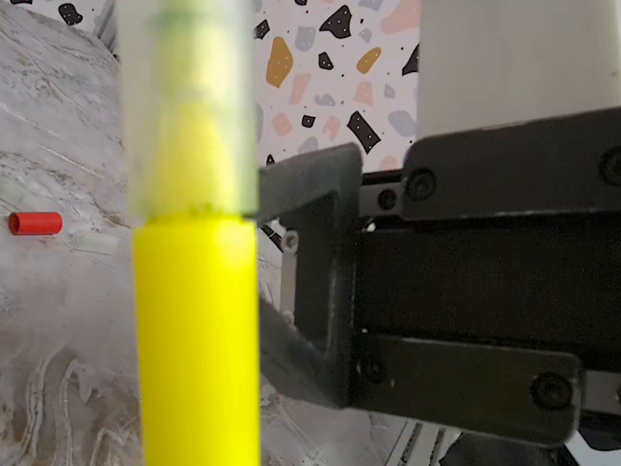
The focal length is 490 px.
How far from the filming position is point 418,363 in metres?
0.132

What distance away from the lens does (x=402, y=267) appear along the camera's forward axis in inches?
5.54

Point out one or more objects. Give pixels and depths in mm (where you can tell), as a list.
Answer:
- clear pen cap (186, 38)
- red cap (36, 222): 343 mm
- yellow pen (199, 416)

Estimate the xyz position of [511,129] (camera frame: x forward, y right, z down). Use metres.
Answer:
(0.128, 0.044, -0.021)

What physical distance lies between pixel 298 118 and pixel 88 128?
1.023 ft

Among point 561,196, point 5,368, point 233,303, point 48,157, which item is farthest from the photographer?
point 48,157

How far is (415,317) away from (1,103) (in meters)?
0.470

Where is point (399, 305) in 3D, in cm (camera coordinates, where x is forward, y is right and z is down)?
(14.0, 2.3, 2.0)

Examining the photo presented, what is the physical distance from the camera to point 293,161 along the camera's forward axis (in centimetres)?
11.4

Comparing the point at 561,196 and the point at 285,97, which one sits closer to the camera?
the point at 561,196

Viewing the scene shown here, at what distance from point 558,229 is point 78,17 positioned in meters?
0.846

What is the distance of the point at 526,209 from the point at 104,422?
258 millimetres

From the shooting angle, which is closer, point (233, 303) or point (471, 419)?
point (233, 303)

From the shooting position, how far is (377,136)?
712 mm

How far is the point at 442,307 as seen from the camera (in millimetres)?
135

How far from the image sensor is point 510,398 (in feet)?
0.396

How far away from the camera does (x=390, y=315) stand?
0.141 metres

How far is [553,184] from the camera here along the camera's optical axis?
122 millimetres
